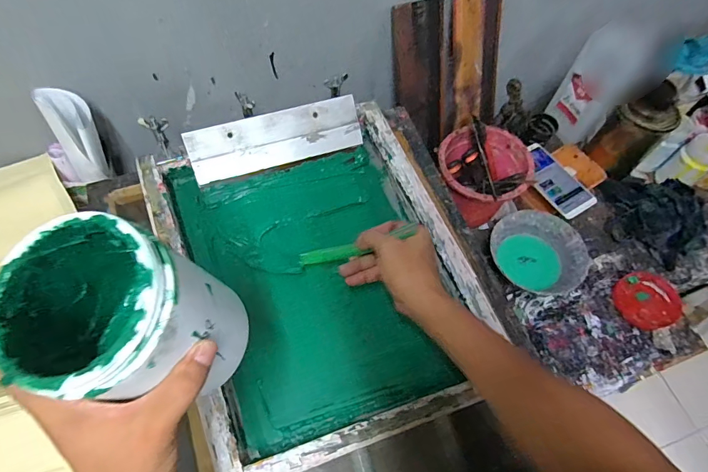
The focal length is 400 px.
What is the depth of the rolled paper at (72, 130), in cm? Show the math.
Endpoints: (52, 87), (102, 180)
True size ≈ 15.8 cm
Apparent size = √((102 - 52)² + (180 - 87)²) = 106 px
Depth = focal length × true size / apparent size = 400 × 15.8 / 106 = 59.6 cm
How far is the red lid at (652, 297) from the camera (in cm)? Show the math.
Endpoints: (613, 302), (682, 302)
True size ≈ 12.1 cm
Apparent size = 682 - 613 = 69 px
Depth = focal length × true size / apparent size = 400 × 12.1 / 69 = 70.1 cm
